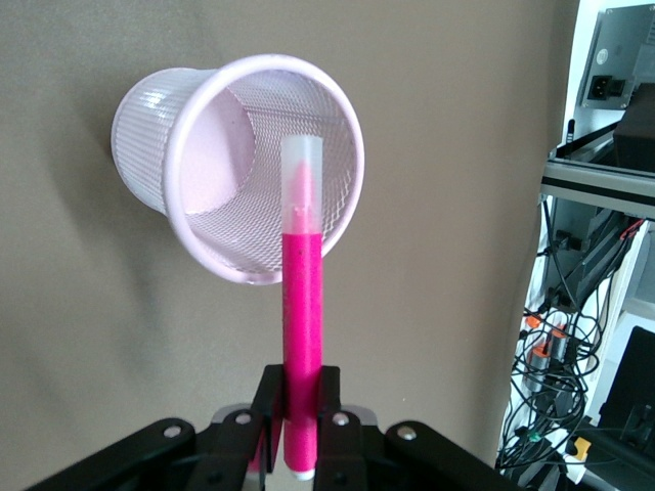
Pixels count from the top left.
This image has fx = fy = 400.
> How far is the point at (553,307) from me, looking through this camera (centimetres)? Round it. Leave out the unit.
71
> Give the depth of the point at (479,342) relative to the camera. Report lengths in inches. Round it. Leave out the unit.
23
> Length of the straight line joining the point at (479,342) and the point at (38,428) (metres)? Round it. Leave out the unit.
0.53
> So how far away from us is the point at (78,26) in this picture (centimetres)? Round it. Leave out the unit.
18
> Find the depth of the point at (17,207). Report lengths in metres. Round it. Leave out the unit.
0.19
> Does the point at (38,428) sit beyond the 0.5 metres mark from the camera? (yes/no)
No
